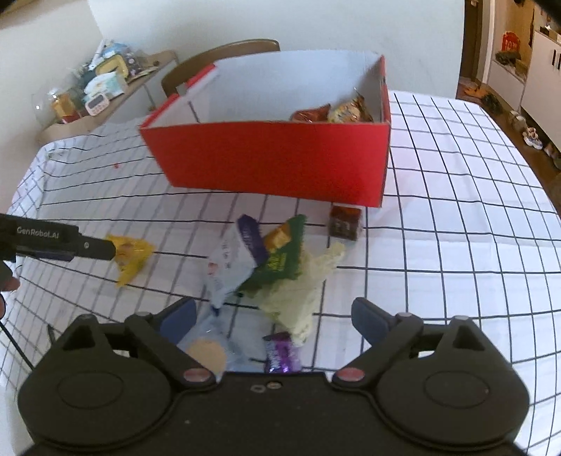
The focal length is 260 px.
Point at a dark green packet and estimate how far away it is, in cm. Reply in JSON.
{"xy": [283, 242], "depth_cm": 19.1}
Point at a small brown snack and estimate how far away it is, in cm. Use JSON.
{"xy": [345, 225], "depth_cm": 23.0}
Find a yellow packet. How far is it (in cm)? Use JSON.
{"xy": [133, 252], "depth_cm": 25.9}
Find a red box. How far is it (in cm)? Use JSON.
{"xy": [228, 135], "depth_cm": 23.0}
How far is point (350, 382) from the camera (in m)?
0.05
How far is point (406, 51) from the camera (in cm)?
77.5
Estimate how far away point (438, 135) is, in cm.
31.5
